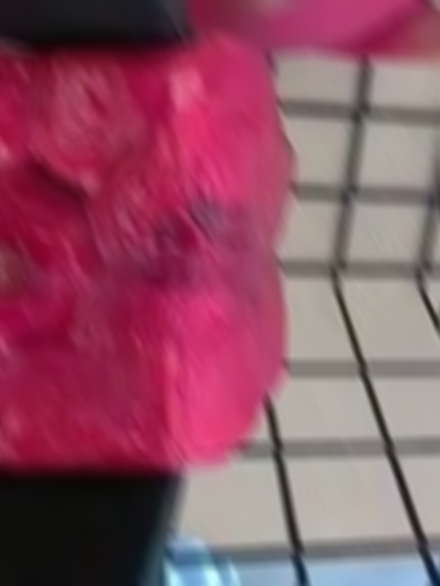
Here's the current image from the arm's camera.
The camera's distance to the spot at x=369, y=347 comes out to 0.27 metres.
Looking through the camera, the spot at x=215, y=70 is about 0.10 metres away.
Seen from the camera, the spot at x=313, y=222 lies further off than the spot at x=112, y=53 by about 0.15 metres.
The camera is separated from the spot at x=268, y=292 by 0.11 metres.
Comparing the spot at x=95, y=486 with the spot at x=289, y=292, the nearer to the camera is the spot at x=95, y=486.
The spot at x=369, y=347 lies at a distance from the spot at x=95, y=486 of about 0.18 metres.
